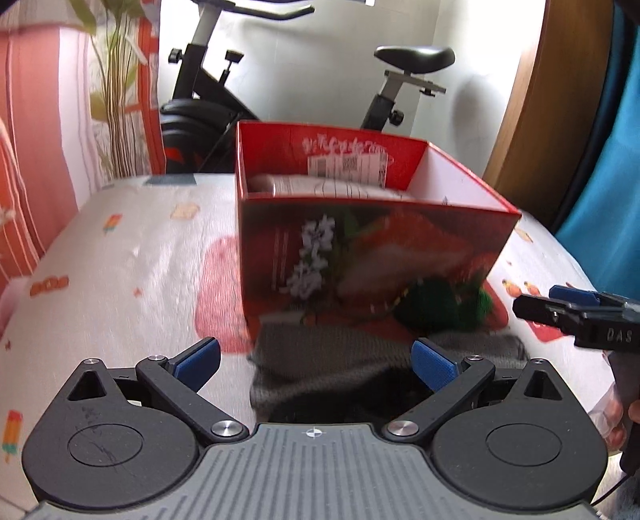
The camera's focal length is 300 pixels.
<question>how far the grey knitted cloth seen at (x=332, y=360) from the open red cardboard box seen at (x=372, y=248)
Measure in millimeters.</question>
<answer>102 mm</answer>
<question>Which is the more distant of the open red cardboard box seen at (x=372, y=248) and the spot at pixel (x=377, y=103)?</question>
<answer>The spot at pixel (x=377, y=103)</answer>
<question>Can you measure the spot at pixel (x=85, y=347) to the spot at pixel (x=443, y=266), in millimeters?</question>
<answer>373 mm</answer>
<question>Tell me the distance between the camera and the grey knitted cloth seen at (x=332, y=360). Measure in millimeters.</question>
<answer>228 mm</answer>
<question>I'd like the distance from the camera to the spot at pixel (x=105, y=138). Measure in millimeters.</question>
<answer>411 mm</answer>
